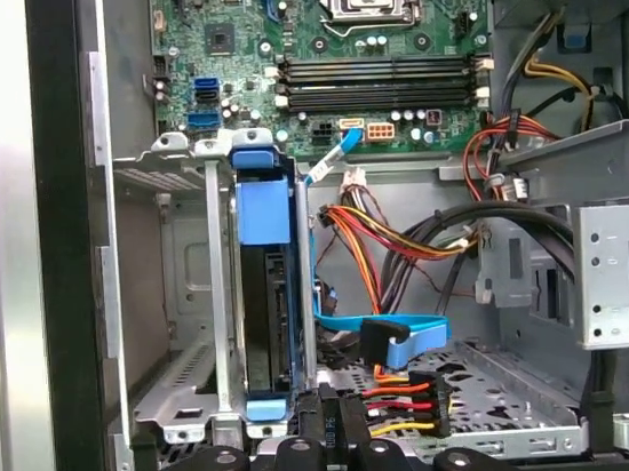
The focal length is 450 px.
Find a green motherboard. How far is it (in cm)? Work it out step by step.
Location: (254, 26)
Edges: (154, 61), (474, 61)
Size in pixels = 474 - 154 = 320 px
True size ≈ 22.8 cm
Depth = focal length · true size / size in pixels = 450 · 22.8 / 320 = 32.1 cm
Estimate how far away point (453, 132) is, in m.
0.34
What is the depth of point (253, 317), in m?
0.20
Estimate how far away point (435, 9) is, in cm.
33.3
